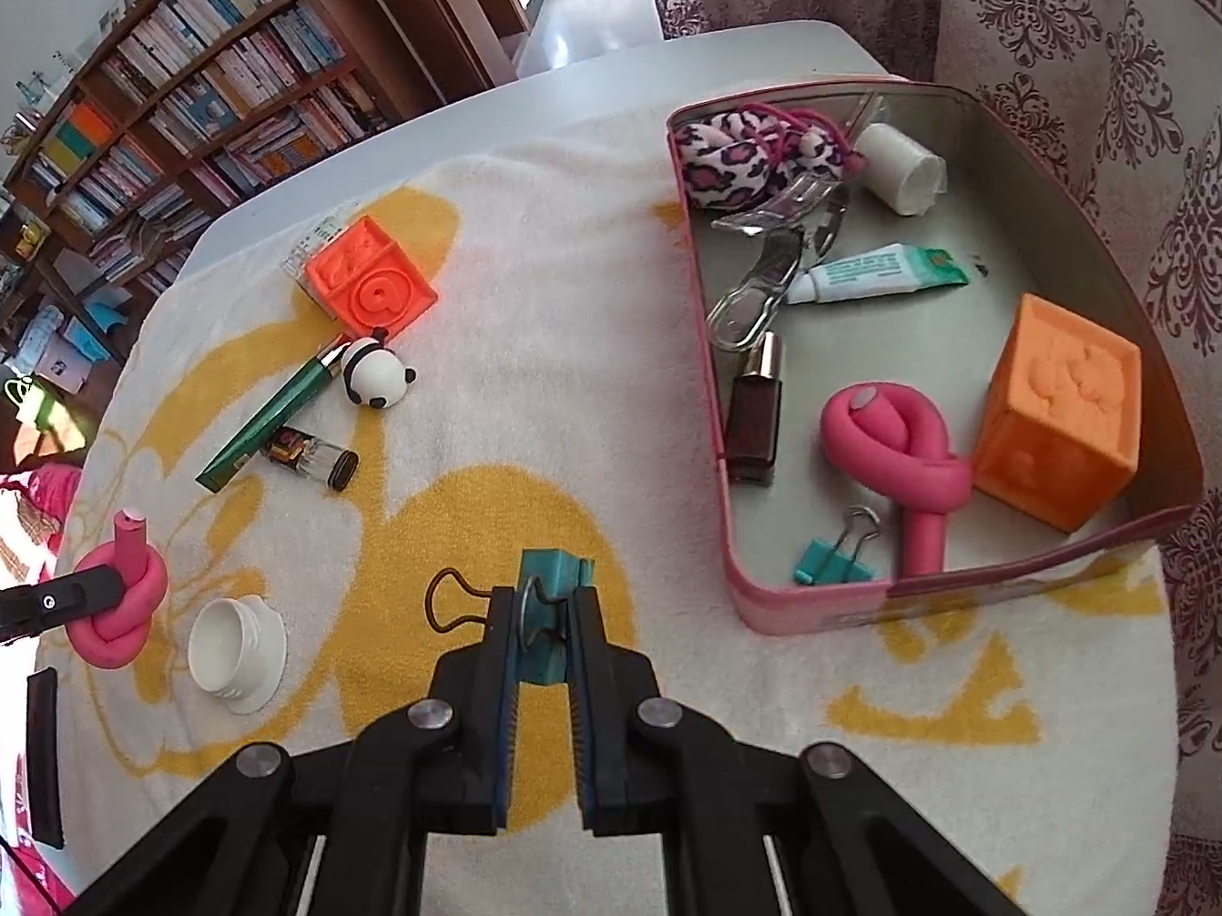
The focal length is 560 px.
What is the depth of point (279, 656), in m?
0.244
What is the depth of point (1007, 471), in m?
0.142
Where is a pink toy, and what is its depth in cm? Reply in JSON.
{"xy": [880, 434], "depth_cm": 16.9}
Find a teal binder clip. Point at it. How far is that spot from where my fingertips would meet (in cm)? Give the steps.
Where the fingertips would meet: at (543, 616), depth ~ 12.9 cm
Teal binder clip: at (557, 570), depth ~ 12.5 cm
Forward = object depth - fingertip depth = 12.5 - 12.9 = -0.4 cm
Right of the fingertips ~ 0.3 cm
Down from the fingertips ~ -1.2 cm
Straight-line distance = sqrt(forward**2 + right**2 + down**2) = sqrt((-0.4)**2 + 0.3**2 + (-1.2)**2) = 1.3 cm
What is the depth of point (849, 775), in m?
0.061
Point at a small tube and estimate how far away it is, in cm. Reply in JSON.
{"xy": [886, 269], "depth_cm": 20.2}
